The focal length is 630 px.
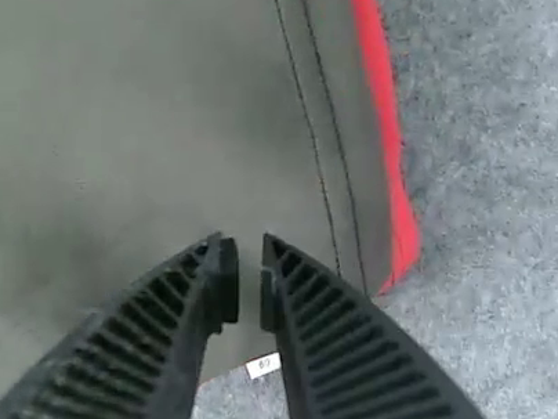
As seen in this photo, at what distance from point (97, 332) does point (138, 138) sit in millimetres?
86

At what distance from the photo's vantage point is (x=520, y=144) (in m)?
0.251

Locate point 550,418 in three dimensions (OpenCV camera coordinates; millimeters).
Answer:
(112, 86, 267)

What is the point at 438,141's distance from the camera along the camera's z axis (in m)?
0.252

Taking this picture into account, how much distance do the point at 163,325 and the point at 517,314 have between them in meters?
0.193

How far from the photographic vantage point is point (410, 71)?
0.248 m

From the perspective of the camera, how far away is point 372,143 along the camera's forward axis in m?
0.186

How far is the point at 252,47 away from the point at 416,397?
0.368 feet

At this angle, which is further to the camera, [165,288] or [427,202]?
[427,202]

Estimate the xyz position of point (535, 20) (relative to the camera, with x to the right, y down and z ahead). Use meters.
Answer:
(0.101, -0.075, 0.245)

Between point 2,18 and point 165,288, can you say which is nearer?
point 165,288

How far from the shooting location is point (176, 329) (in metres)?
0.107

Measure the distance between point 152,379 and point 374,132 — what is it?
11.3cm

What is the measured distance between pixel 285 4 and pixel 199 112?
39 mm

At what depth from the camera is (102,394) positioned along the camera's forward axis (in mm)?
91

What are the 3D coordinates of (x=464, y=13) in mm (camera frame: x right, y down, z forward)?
(74, -78, 245)

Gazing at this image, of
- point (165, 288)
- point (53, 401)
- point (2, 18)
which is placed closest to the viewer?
point (53, 401)

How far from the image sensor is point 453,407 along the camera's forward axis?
0.089 m

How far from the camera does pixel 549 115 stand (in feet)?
0.819

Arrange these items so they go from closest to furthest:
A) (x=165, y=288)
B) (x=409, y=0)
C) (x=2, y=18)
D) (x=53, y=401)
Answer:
1. (x=53, y=401)
2. (x=165, y=288)
3. (x=2, y=18)
4. (x=409, y=0)

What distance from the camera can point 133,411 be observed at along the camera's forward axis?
8.9cm

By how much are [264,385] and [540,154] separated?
14.7 centimetres

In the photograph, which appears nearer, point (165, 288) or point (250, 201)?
point (165, 288)
